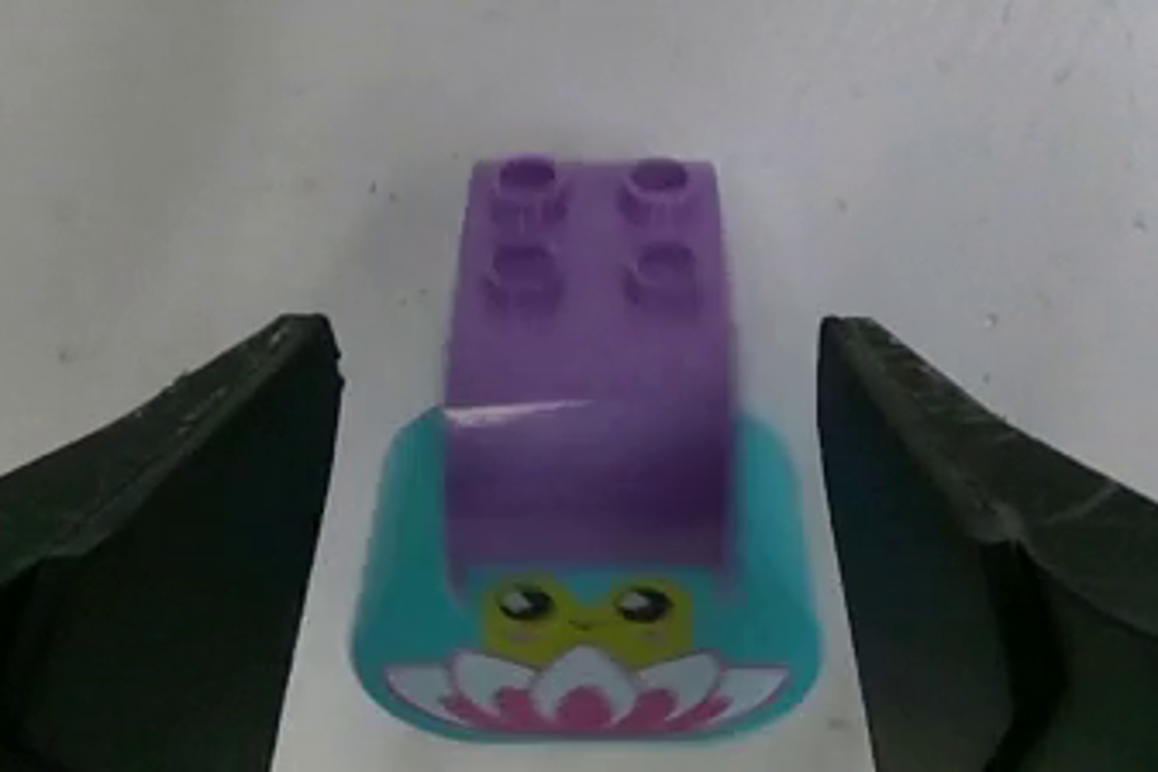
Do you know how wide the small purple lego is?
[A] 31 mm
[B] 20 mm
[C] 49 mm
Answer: A
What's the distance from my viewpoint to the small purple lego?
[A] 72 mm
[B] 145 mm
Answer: B
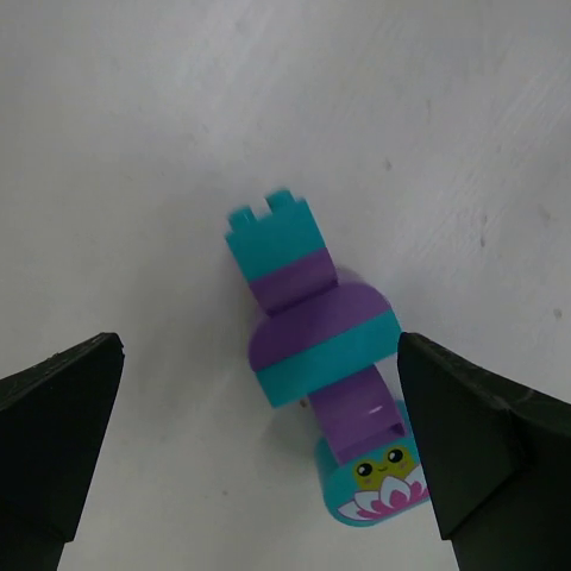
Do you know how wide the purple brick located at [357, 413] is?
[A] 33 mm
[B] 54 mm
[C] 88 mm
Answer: A
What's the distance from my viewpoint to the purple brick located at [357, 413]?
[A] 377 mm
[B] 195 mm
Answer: B
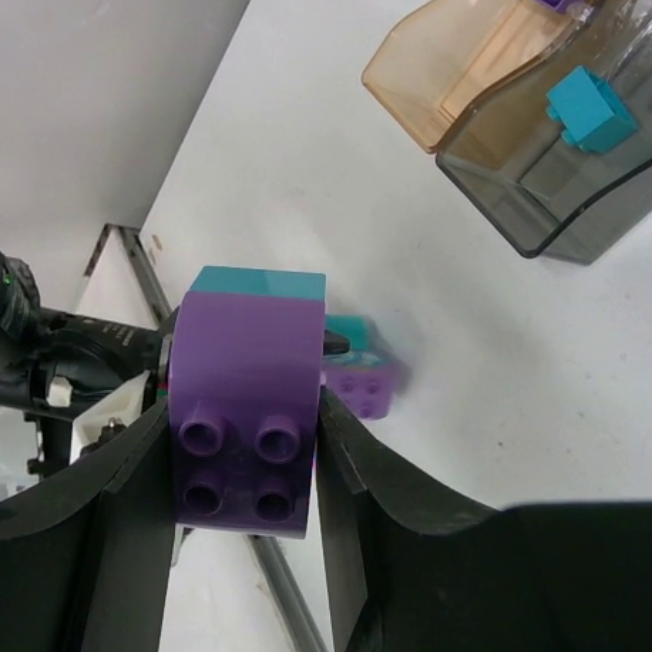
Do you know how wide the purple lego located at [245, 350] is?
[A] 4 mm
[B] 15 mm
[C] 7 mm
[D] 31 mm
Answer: D
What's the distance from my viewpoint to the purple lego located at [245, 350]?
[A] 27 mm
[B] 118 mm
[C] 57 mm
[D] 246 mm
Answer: B
